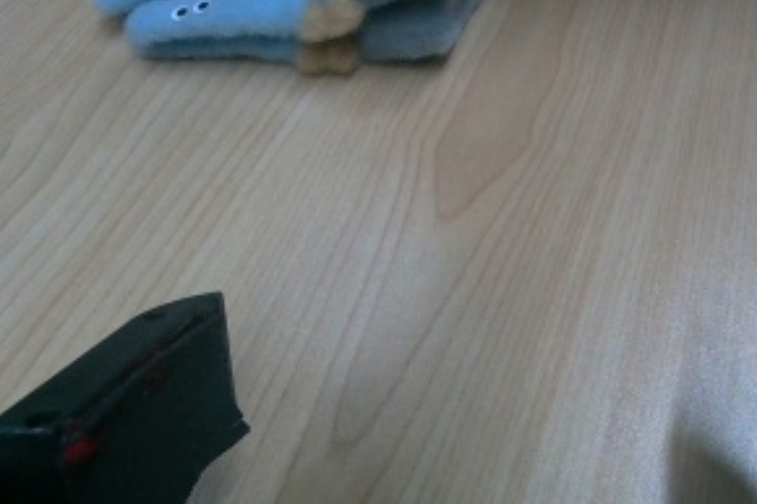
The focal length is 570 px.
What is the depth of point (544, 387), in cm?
11.4
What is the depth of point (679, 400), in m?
0.111
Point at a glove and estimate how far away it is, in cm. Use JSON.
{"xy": [317, 30], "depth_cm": 15.4}
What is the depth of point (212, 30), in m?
0.163
